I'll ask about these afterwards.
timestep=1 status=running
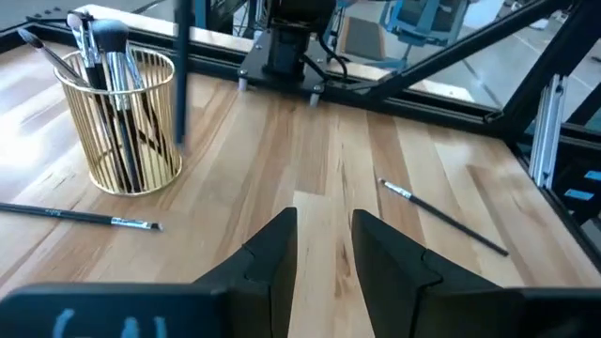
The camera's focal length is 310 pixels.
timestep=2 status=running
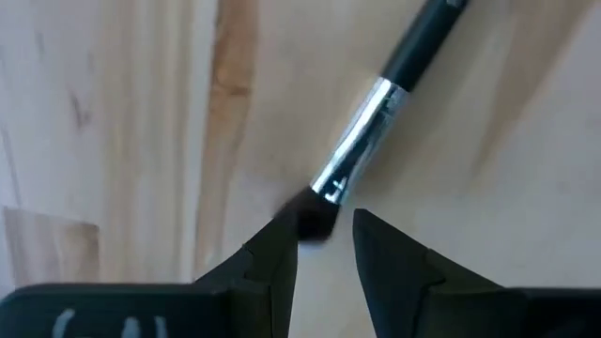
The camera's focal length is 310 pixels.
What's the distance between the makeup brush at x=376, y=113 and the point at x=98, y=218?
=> 134mm
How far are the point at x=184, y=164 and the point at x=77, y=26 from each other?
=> 64mm
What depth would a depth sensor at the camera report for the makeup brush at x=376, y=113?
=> 116mm
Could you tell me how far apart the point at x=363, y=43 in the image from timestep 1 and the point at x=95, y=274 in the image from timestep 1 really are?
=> 3113mm
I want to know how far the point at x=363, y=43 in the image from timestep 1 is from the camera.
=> 2937mm
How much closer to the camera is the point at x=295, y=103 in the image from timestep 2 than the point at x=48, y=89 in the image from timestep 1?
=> 239mm
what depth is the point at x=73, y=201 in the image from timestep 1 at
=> 253mm
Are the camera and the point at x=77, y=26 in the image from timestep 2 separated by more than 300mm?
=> No
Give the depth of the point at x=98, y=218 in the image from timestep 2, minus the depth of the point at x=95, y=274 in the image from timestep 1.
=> -71mm
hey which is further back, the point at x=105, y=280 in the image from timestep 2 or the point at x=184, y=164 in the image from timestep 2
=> The point at x=105, y=280 in the image from timestep 2
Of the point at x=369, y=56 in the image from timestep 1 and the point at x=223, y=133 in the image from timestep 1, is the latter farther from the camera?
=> No
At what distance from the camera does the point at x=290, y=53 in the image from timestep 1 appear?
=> 430mm
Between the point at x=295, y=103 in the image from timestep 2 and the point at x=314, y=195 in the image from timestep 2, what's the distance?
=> 38mm
